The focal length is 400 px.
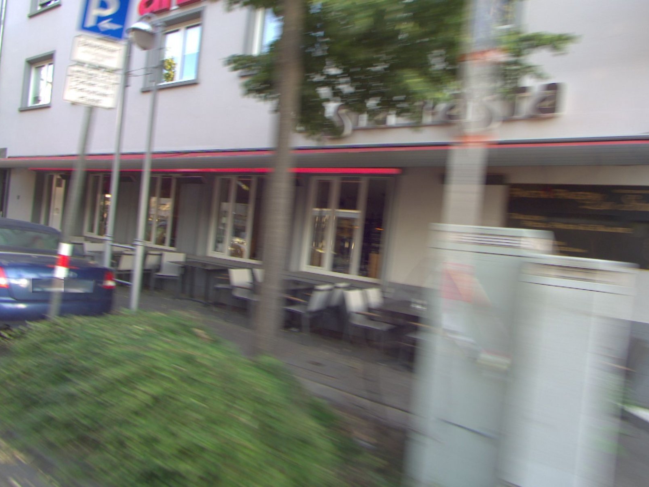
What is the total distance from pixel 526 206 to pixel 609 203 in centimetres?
95

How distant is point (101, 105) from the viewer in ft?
11.5

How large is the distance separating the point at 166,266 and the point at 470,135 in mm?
8216

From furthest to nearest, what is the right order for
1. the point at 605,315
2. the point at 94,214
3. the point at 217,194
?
the point at 94,214 → the point at 217,194 → the point at 605,315

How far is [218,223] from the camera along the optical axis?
9240 mm

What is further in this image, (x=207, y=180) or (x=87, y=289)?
(x=207, y=180)

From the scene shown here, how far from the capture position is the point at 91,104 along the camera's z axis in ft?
11.5

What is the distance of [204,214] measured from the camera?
8.84 metres

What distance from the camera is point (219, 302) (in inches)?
332

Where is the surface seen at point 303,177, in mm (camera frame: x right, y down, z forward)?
(-396, -1176, 7493)

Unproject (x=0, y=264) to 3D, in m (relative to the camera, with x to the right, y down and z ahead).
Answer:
(-3.31, 0.21, 4.15)

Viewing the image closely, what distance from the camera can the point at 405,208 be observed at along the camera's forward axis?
644cm

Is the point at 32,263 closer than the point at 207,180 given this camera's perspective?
Yes

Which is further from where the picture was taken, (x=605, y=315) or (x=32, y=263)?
(x=32, y=263)

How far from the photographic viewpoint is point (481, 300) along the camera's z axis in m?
2.08

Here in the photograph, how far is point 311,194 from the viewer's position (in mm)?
7617

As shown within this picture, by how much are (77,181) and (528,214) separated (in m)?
11.6

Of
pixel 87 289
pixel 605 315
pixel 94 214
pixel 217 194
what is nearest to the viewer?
pixel 605 315

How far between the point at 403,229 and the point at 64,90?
4687mm

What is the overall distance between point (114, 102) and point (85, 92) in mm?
250

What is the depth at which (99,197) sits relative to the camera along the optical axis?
1140cm

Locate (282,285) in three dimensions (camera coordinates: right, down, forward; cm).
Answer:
(-36, 35, 343)

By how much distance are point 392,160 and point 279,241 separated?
179 cm
